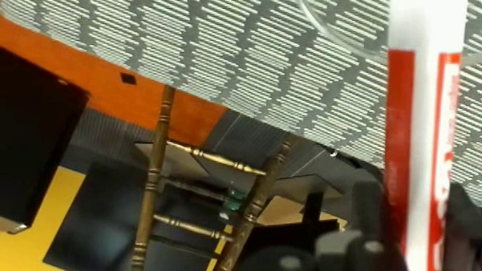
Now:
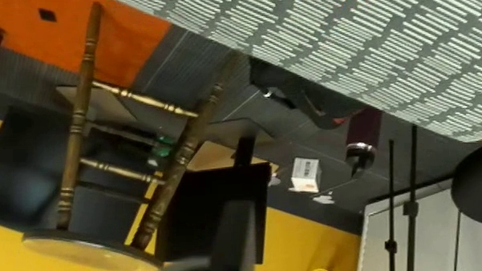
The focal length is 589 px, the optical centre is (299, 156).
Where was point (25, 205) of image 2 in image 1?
[103, 257]
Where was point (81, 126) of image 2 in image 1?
[155, 183]
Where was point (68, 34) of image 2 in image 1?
[147, 95]
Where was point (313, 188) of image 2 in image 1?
hidden
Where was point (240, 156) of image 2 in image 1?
[308, 212]
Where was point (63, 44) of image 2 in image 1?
[142, 104]
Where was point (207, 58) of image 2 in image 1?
hidden
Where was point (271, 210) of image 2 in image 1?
hidden
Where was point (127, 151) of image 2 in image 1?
[199, 205]
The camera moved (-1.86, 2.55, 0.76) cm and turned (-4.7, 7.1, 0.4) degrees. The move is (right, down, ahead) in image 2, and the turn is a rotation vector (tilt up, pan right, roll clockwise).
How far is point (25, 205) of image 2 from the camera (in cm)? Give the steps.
Match in image 1: (103, 257)
Lens distortion: small
Corrected for the turn = (103, 257) rotated by (4.7, -7.1, -0.4) degrees = (21, 213)
Parallax in y = 213 − 205 = 8 px, too small to triangulate
Depth ≈ 195.5 cm
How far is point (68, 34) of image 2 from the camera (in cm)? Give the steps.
Match in image 1: (147, 95)
Lens distortion: small
Corrected for the turn = (147, 95) rotated by (4.7, -7.1, -0.4) degrees = (63, 43)
Parallax in y = 43 − 34 = 9 px, too small to triangulate
Depth ≈ 172.4 cm
